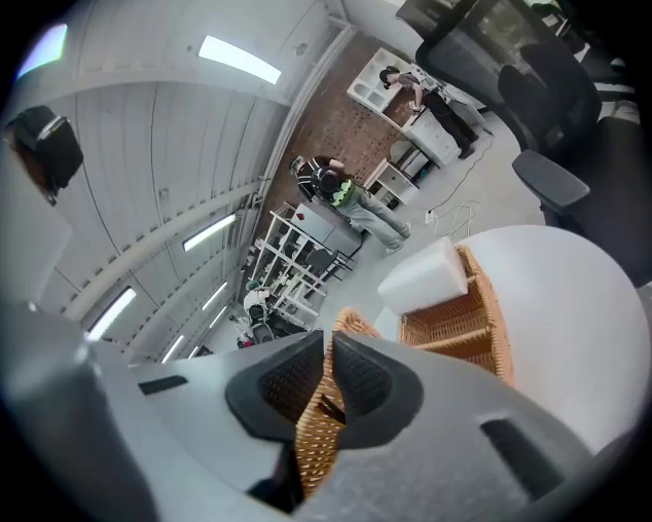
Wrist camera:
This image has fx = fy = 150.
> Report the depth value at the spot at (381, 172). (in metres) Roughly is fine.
2.1 m
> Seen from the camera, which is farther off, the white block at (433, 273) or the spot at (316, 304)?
The spot at (316, 304)
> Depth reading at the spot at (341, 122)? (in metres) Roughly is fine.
2.2 m
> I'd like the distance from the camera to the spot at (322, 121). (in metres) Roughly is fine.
2.3 m
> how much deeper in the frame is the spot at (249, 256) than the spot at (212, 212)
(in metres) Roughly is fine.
1.9 m
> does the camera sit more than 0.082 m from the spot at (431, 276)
Yes
